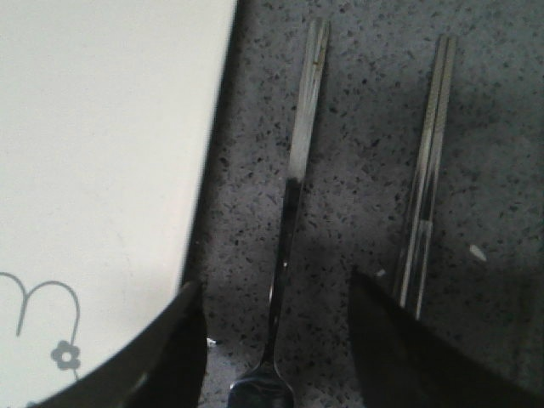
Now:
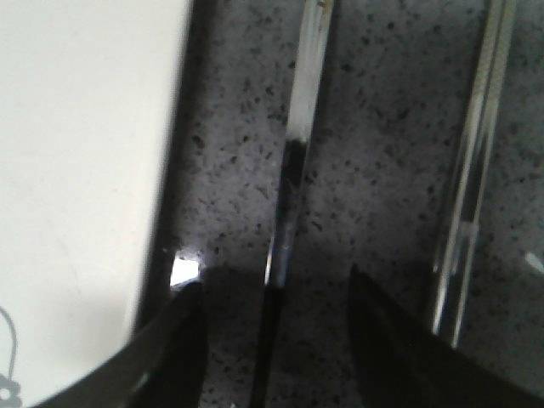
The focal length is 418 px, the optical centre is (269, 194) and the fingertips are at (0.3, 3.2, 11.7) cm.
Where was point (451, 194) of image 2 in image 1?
[412, 201]
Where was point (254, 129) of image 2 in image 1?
[266, 153]
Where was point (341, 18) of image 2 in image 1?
[329, 76]
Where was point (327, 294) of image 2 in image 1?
[321, 277]
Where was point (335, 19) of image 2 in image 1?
[324, 77]
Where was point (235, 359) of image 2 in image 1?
[249, 329]
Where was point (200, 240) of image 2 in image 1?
[224, 235]
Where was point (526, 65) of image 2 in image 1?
[462, 109]
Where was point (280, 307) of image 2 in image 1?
[284, 288]
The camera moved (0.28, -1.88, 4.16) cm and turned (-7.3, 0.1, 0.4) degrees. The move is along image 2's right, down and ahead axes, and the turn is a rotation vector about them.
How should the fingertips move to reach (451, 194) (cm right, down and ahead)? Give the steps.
Same point in image 1: (412, 201)
Lens distortion: small
With the camera's turn undone = (412, 201) rotated by (7.3, -0.1, -0.4) degrees = (412, 147)
Parallax in y = 147 − 194 = -47 px
Pixels from centre = 147 − 194 = -47 px
Depth = (focal length × move down − pixels from centre × move ahead) ÷ parallax = (418 × (-1.88) − (-47) × 4.16) ÷ (-47) = (-785.84 − (-195.52)) ÷ (-47) = -590.32 ÷ (-47) = 12.6 cm
Right of the camera = (x − centre x) × depth ÷ focal length = (451 − 269) × 12.6 ÷ 418 = 5.5 cm
Down from the camera = (y − centre y) × depth ÷ focal length = (194 − 194) × 12.6 ÷ 418 = 0.0 cm
From the fingertips = (right, down, depth) − fingertips = (5.5, 0.0, 12.6) − (0.3, 3.2, 11.7) = (5.2, -3.2, 0.9) cm
Between the fingers? no
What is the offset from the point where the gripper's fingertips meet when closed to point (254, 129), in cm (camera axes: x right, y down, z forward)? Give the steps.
Same point in image 1: (266, 153)
Lens distortion: small
With the camera's turn undone = (266, 153) rotated by (7.3, -0.1, -0.4) degrees = (265, 98)
Parallax in y = 98 − 129 = -31 px
Pixels from centre = 98 − 194 = -96 px
Depth = (focal length × move down − pixels from centre × move ahead) ÷ parallax = (418 × (-1.88) − (-96) × 4.16) ÷ (-31) = (-785.84 − (-399.36)) ÷ (-31) = -386.48 ÷ (-31) = 12.5 cm
Right of the camera = (x − centre x) × depth ÷ focal length = (254 − 269) × 12.5 ÷ 418 = -0.4 cm
Down from the camera = (y − centre y) × depth ÷ focal length = (129 − 194) × 12.5 ÷ 418 = -1.9 cm
From the fingertips = (right, down, depth) − fingertips = (-0.4, -1.9, 12.5) − (0.3, 3.2, 11.7) = (-0.7, -5.1, 0.8) cm
Between the fingers? no
